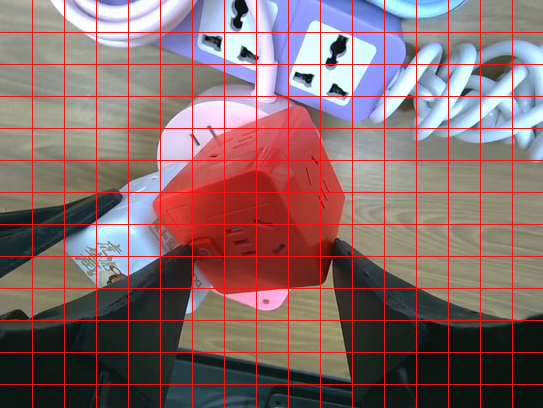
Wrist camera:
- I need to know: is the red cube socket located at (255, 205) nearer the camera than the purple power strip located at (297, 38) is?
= Yes
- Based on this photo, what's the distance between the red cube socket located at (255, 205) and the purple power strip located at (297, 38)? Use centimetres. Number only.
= 8.8
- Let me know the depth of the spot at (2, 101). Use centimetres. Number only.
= 22.5
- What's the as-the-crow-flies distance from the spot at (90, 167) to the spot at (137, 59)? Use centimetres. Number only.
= 8.8
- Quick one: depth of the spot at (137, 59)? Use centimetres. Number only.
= 20.6
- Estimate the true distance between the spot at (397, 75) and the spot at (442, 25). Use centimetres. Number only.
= 5.0
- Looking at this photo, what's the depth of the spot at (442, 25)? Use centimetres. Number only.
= 18.4
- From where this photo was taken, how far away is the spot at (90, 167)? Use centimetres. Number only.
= 24.4
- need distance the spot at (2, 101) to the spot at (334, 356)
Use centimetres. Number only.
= 33.8
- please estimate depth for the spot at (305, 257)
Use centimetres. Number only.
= 13.2
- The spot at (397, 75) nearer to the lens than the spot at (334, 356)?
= Yes
